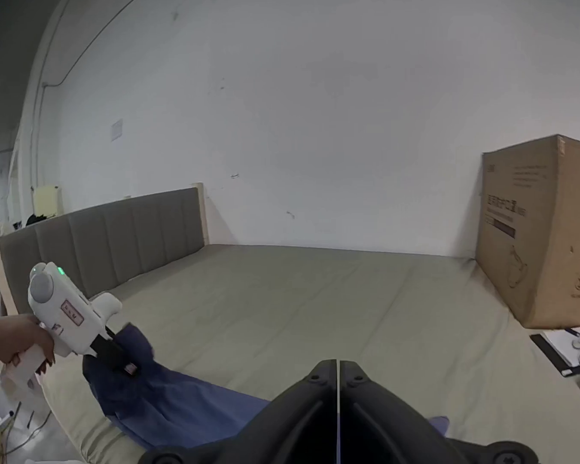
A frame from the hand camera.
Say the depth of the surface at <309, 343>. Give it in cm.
approximately 48.2 cm
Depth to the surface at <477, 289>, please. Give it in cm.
approximately 61.4 cm
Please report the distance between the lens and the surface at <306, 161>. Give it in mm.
approximately 1169 mm
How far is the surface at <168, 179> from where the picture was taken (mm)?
approximately 1569 mm
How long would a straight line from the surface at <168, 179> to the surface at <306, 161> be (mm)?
approximately 1004 mm
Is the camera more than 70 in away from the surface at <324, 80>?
no
